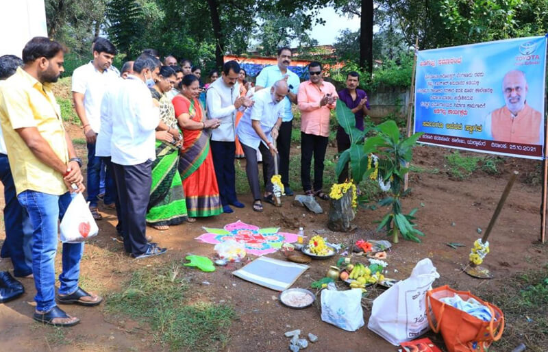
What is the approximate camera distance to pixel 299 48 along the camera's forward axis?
18594 millimetres

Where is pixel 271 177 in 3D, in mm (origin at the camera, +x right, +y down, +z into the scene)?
(-33, 24, 5422)

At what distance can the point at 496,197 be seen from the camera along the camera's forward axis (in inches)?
236

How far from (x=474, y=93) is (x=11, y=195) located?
191 inches

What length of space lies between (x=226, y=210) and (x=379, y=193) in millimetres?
2502

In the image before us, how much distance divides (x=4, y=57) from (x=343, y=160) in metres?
3.44

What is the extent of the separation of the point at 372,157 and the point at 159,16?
1776cm

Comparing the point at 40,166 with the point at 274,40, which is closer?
the point at 40,166

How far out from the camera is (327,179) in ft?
21.6

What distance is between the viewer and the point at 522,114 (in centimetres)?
421

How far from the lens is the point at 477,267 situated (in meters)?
3.70

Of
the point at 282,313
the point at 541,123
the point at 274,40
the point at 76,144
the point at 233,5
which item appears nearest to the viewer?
the point at 282,313

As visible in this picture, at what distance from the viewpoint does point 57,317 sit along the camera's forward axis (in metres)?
2.60

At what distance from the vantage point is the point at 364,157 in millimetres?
4480

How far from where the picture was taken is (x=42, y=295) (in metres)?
2.56

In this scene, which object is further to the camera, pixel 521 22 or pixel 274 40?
pixel 274 40

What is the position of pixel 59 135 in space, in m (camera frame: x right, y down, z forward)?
(-1.41, -0.27, 2.59)

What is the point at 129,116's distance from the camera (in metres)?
3.30

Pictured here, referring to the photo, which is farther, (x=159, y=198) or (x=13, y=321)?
(x=159, y=198)

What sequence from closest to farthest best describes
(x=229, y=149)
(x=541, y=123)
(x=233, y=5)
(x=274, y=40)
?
(x=541, y=123) < (x=229, y=149) < (x=233, y=5) < (x=274, y=40)

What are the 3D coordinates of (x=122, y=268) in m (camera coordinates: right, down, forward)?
(-1.34, 0.82, 3.47)

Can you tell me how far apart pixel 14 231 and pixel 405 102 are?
970 centimetres

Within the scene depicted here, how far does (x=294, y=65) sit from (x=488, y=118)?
1370 cm
